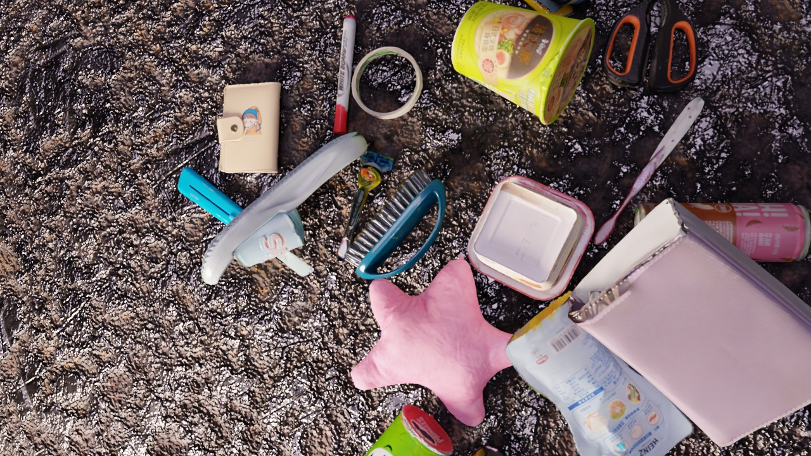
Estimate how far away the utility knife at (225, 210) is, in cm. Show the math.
Opposite edges: (183, 168), (313, 270)
True span across the view ≈ 21.0 cm
Apparent span = √((313 - 183)² + (270 - 168)²) = 165 px
Focal length ≈ 580 px
Distance = focal length · true span / apparent span = 580 · 21.0 / 165 = 73.8 cm
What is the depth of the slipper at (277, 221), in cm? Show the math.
Opposite edges: (202, 279), (367, 145)
True span across the view ≈ 24.9 cm
Apparent span = √((367 - 202)² + (279 - 145)²) = 213 px
Distance = focal length · true span / apparent span = 580 · 24.9 / 213 = 67.8 cm
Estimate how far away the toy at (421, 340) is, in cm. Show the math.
Opposite edges: (460, 253), (460, 421)
True span across the view ≈ 18.2 cm
Apparent span = 421 - 253 = 168 px
Distance = focal length · true span / apparent span = 580 · 18.2 / 168 = 62.8 cm
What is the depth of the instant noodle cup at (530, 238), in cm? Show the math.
Opposite edges: (481, 214), (578, 263)
True span across the view ≈ 11.1 cm
Apparent span = √((578 - 481)² + (263 - 214)²) = 109 px
Distance = focal length · true span / apparent span = 580 · 11.1 / 109 = 59.1 cm
